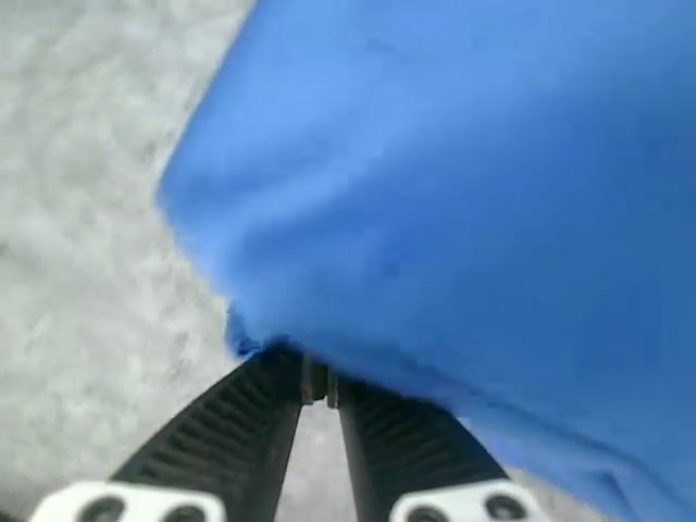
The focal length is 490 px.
Determine whether the surface at (483, 488) is located at a distance greater than 4.3 cm from the camera. (Y/N)
Y
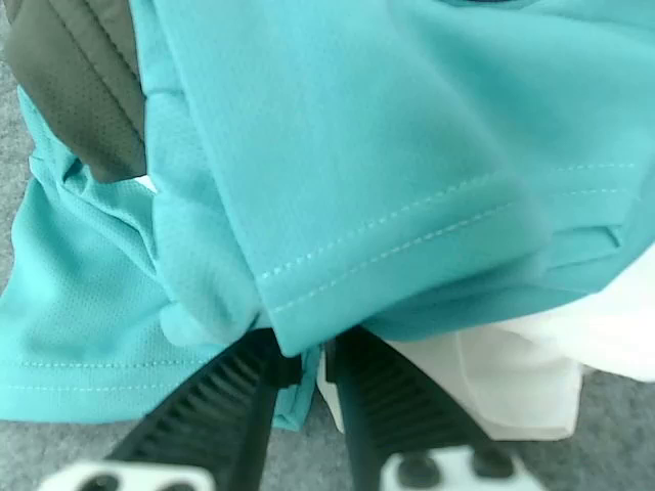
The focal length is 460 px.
Determine whether the white shirt at (512, 373) is located at a distance greater than 8 cm from the camera. (Y/N)
Y
